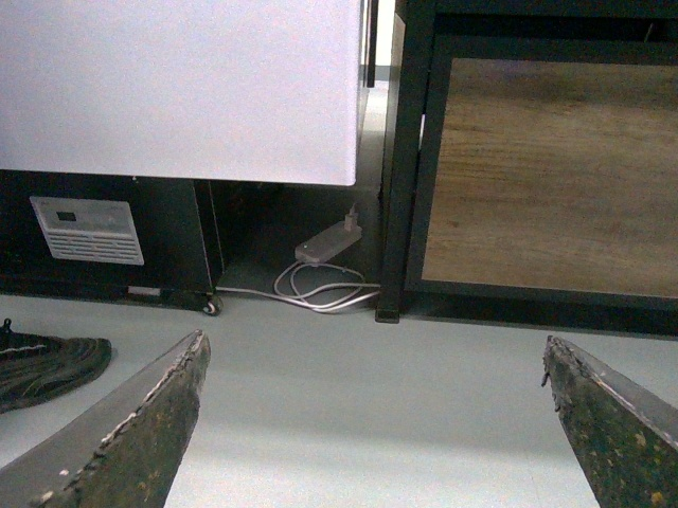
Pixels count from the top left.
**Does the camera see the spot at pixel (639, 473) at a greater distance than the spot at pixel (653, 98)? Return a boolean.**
False

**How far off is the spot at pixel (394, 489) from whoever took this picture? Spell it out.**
Twenty-five inches.

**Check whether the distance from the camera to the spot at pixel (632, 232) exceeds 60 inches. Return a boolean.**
False

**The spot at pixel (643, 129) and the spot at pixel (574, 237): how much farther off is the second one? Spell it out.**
Five inches.

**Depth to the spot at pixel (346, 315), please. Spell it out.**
Thirty-seven inches.

